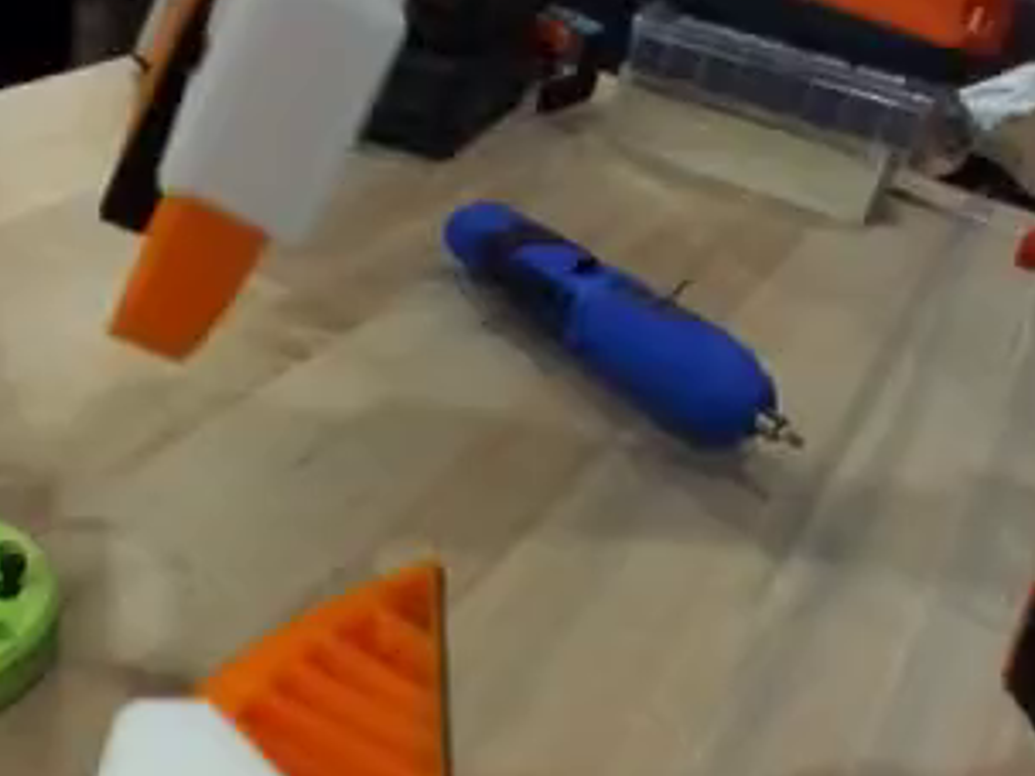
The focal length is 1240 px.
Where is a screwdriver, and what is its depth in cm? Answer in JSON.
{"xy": [609, 316], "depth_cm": 56.6}
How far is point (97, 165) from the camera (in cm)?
68.8
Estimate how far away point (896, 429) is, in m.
0.60
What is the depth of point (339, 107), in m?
0.29
